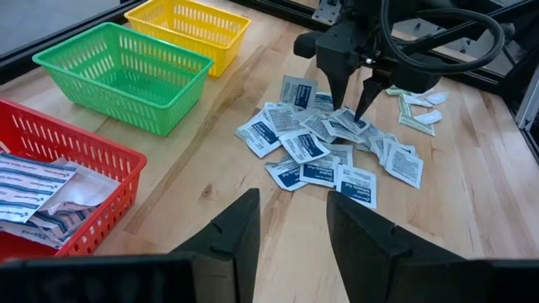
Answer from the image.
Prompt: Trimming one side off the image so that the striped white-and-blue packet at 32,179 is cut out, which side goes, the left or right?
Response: left

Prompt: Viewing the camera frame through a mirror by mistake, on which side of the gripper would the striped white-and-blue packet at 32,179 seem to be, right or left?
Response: right

